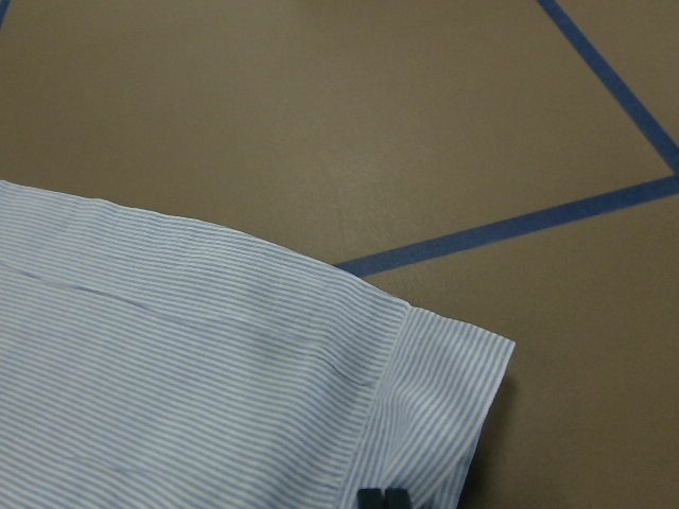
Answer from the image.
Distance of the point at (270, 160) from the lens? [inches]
10.6

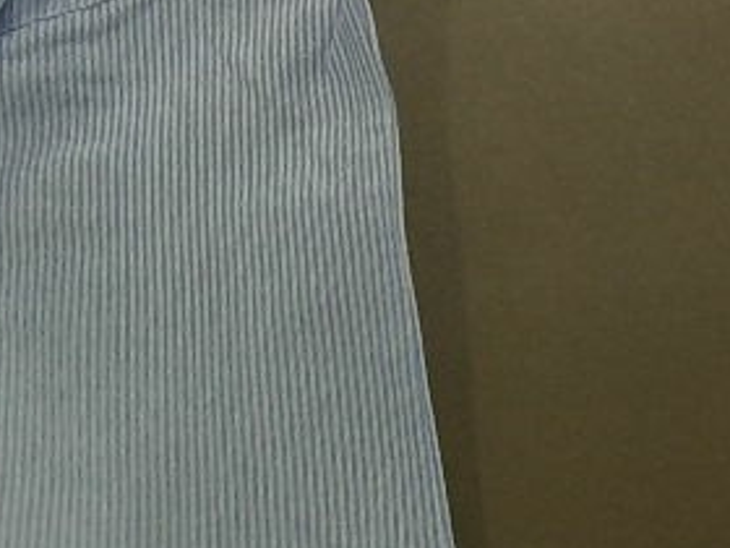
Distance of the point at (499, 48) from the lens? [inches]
13.7

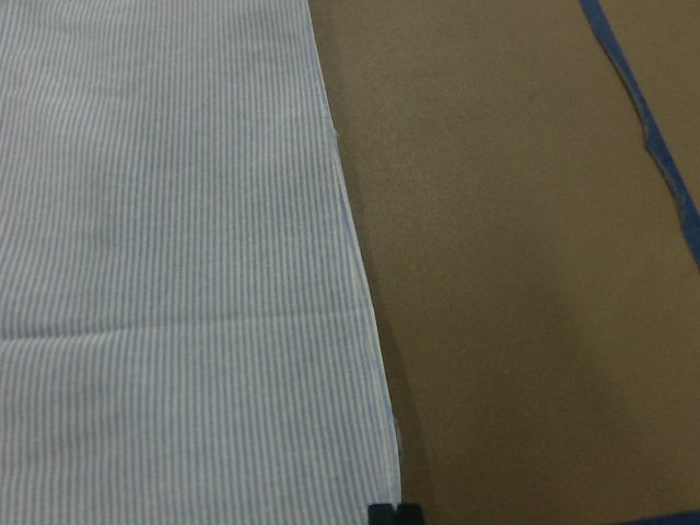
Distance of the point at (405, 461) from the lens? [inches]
6.5

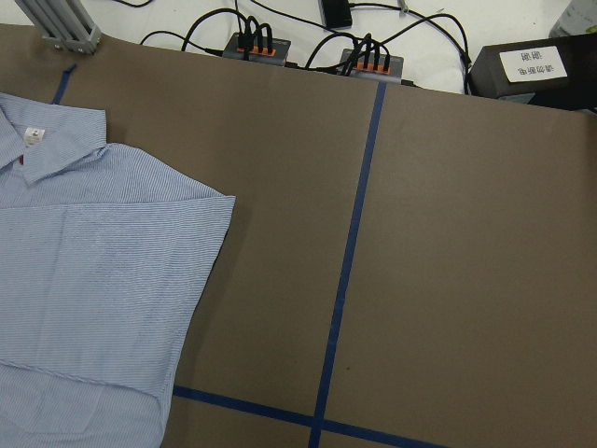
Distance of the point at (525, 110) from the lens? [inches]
20.5

